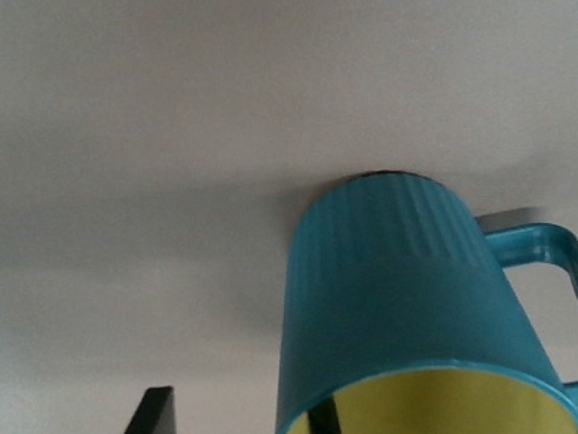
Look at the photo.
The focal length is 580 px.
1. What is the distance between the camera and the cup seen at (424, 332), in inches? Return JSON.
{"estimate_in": 5.4}
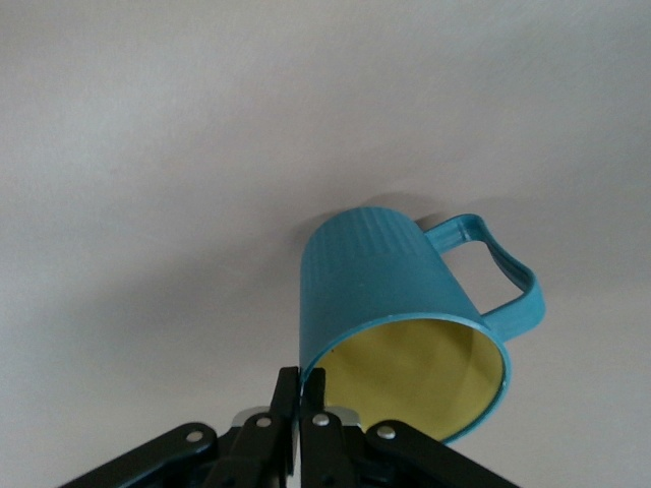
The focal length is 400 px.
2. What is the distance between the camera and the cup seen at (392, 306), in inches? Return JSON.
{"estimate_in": 5.5}
